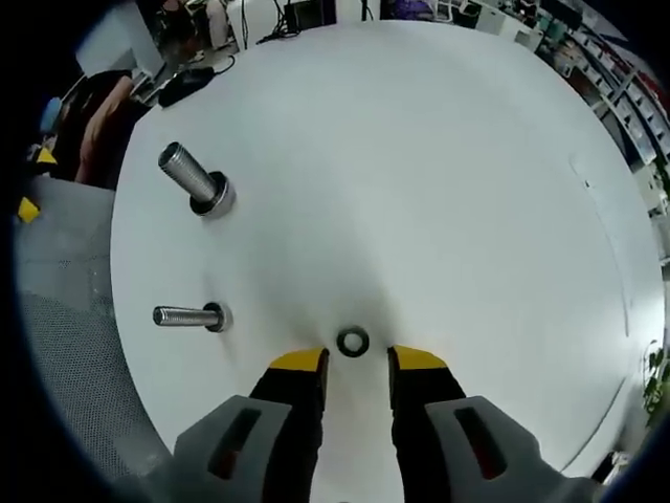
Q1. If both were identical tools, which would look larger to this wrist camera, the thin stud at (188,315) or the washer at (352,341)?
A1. the thin stud

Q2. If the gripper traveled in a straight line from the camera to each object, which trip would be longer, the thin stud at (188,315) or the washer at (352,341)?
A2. the washer

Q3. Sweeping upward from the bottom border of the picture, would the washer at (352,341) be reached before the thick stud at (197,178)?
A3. yes

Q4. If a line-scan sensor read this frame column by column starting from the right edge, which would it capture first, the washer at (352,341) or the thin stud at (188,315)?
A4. the washer

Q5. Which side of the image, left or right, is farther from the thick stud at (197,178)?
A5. right

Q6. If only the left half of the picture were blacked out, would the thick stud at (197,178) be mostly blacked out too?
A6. yes

